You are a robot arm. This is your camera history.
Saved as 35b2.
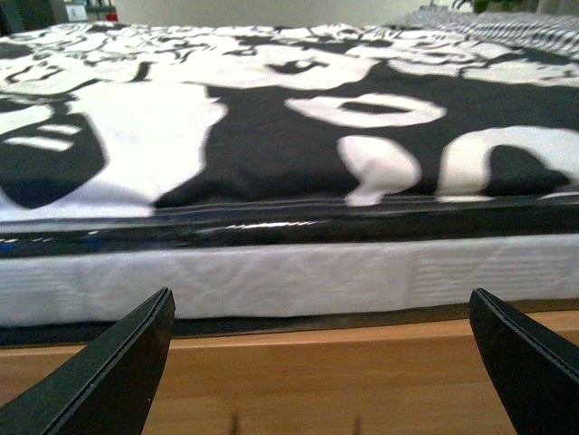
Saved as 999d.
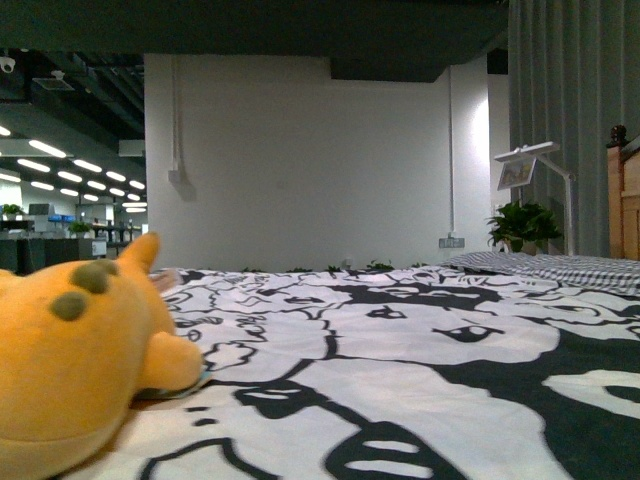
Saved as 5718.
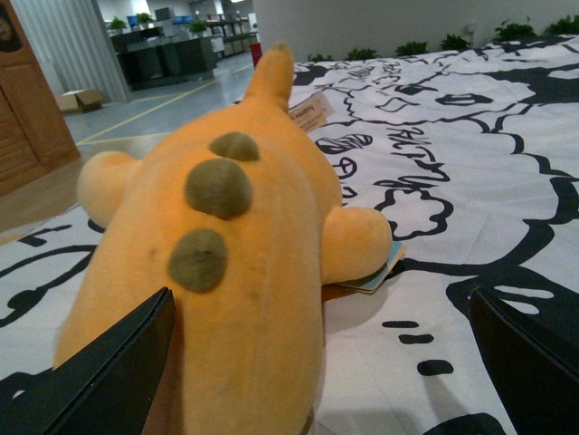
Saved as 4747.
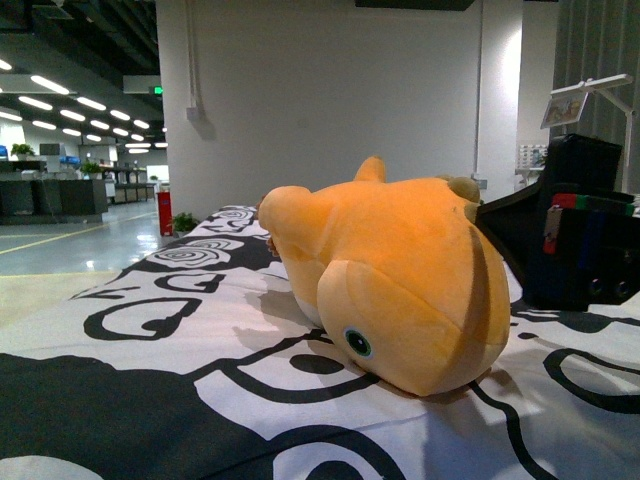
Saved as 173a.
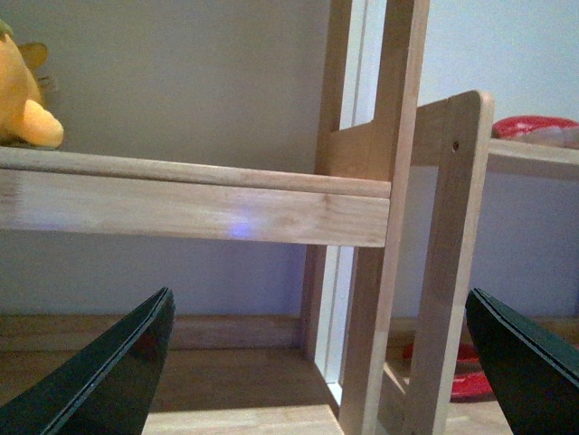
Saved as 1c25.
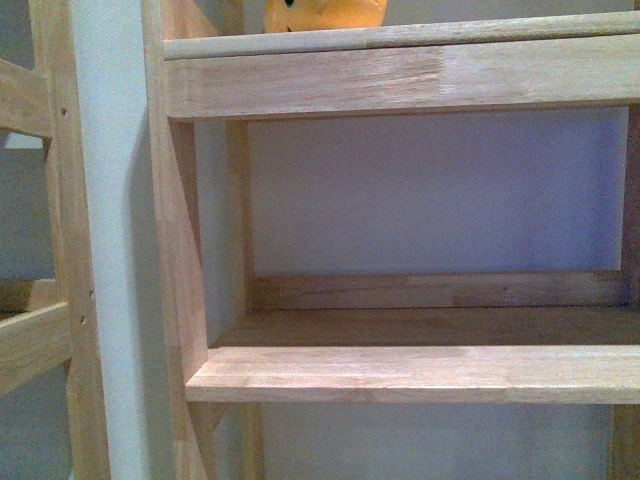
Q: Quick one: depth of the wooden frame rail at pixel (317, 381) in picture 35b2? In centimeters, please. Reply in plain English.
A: Looks like 21.6 centimetres.
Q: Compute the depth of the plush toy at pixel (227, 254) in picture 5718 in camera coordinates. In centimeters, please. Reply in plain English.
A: 11.3 centimetres.
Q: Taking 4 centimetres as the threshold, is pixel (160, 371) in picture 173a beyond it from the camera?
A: Yes.
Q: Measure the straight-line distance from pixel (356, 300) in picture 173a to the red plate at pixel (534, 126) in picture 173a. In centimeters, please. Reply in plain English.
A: About 33.7 centimetres, straight-line.
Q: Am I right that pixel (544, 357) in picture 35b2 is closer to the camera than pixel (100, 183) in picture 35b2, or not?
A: Yes.
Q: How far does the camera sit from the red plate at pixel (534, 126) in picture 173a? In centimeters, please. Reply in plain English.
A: I'd estimate 48.1 centimetres.
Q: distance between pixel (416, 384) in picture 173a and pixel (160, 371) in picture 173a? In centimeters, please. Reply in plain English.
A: 44.3 centimetres or so.
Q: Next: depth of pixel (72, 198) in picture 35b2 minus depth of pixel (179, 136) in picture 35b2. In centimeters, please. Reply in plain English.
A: Looks like -3.6 centimetres.
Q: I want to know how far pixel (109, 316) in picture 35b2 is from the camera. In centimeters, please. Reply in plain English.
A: Approximately 20.2 centimetres.
